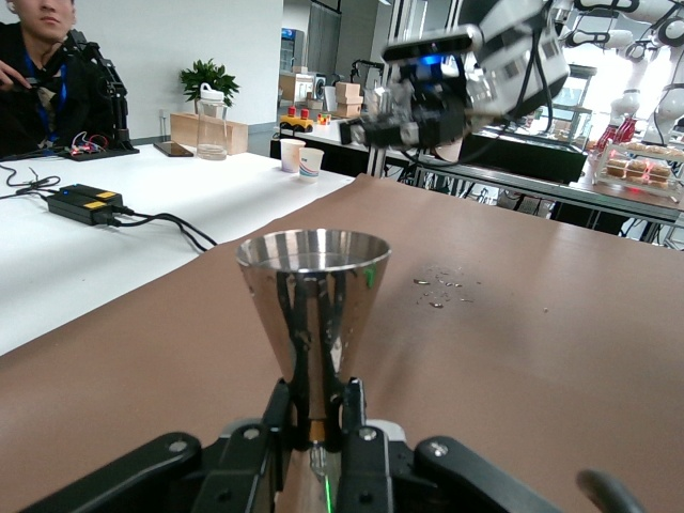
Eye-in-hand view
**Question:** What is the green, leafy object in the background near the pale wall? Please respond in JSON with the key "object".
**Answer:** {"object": "plant"}

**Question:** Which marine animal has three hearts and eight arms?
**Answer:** The octopus

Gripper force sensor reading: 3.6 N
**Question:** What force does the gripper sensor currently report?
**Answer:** The gripper sensor reports a force of 3.6 N.

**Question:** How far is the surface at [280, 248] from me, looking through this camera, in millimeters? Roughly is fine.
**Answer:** approximately 147 millimetres

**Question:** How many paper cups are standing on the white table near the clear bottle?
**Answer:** Two paper cups

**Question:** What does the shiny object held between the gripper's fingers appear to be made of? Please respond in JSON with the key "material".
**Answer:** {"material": "metal"}

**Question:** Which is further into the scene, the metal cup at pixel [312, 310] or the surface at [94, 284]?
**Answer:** the surface at [94, 284]

